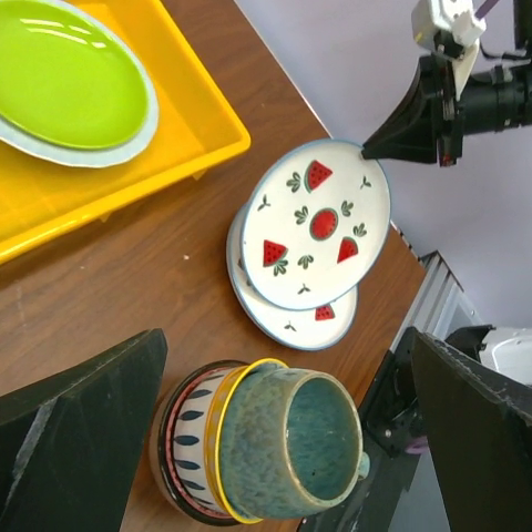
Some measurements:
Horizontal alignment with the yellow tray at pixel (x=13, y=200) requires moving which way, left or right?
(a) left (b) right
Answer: (a) left
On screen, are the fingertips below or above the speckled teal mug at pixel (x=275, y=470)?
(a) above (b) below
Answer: (a) above
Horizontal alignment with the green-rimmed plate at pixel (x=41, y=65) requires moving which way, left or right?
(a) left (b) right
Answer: (a) left
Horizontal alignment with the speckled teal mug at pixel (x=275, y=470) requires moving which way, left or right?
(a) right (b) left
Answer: (b) left
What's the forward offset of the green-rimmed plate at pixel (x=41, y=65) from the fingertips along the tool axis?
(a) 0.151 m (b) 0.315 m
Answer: (b) 0.315 m
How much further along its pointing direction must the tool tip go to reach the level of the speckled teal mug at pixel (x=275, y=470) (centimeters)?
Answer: 0.7 cm
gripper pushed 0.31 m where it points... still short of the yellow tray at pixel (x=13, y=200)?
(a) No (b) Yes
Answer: (a) No
